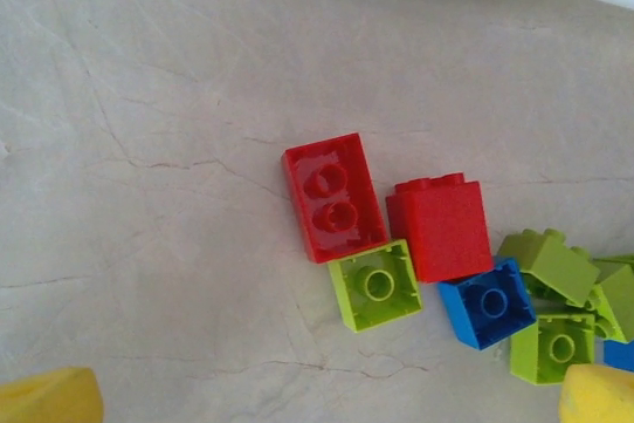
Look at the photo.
Prompt: How far must the arm move sideways so the gripper is aligned with the blue brick at (489, 306)? A rough figure will do.
Response: 74 mm to the right

Prompt: How far is it, along the gripper's heading, from the fingertips to the blue brick at (489, 306)? A rough figure will do.
Response: ~101 mm

